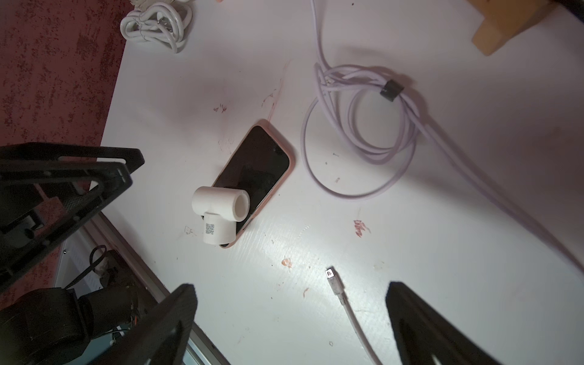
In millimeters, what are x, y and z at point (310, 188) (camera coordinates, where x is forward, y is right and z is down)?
(230, 25, 10)

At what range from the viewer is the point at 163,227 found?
34.3cm

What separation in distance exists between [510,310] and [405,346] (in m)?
0.144

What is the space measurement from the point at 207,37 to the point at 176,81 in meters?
0.085

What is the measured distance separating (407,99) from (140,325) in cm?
22.1

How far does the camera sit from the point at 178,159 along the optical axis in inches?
13.03

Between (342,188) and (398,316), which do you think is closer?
(398,316)

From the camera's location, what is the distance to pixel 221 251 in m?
0.284

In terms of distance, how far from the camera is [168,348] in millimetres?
81

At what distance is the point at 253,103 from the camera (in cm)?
26.9

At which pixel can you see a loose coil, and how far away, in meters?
(373, 126), 0.201 meters

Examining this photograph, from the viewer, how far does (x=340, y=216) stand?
0.214 metres

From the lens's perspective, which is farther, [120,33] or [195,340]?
[120,33]

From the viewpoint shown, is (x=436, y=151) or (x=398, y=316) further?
(x=436, y=151)

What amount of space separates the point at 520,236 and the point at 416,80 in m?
0.141

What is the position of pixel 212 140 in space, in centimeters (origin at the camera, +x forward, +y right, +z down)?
(29.9, -11.0, -5.3)

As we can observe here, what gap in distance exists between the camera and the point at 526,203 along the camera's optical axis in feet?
0.502

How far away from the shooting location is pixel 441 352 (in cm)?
6.4
